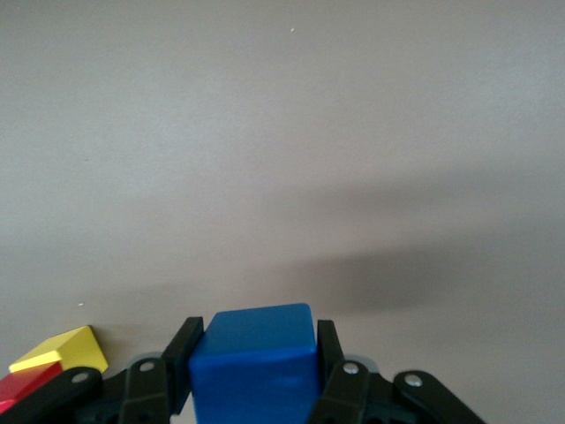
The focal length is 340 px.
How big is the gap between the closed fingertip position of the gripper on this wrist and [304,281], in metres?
0.165

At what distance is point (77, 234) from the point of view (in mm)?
328

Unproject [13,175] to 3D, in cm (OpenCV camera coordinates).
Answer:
(-25.8, -3.6, 32.2)

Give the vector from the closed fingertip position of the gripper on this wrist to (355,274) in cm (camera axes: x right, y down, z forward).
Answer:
(7.7, -0.2, 15.8)

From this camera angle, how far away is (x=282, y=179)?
0.311 metres

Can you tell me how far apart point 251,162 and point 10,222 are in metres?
0.244

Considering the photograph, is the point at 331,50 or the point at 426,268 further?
the point at 426,268

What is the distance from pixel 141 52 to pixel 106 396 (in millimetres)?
285

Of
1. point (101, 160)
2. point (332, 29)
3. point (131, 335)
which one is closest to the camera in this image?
point (332, 29)

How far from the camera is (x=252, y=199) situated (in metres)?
0.315

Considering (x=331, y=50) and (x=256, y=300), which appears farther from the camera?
(x=256, y=300)

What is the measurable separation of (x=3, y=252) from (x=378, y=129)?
379 millimetres

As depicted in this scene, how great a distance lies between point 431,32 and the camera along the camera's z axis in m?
0.286

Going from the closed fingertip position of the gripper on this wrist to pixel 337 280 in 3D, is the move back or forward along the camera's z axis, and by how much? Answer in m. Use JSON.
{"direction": "forward", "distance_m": 0.160}

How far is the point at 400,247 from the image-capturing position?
0.316 meters

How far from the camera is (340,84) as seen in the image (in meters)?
0.296

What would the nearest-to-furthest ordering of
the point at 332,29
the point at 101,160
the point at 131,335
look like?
the point at 332,29
the point at 101,160
the point at 131,335

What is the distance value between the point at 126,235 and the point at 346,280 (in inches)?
8.44

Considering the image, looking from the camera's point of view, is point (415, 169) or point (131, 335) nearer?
point (415, 169)

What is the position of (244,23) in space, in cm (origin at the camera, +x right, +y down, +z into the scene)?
(-3.5, -16.3, 29.1)

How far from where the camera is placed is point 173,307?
0.336m

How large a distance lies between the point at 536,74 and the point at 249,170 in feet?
0.851

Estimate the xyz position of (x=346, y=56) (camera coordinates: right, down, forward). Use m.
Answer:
(0.053, -0.134, 0.292)

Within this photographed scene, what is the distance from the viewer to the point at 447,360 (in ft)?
1.092

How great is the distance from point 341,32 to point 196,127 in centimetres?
15.0

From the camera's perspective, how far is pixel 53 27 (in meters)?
0.298

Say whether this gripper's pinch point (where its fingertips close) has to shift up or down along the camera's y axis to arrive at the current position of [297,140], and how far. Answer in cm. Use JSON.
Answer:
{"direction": "up", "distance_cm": 12.4}
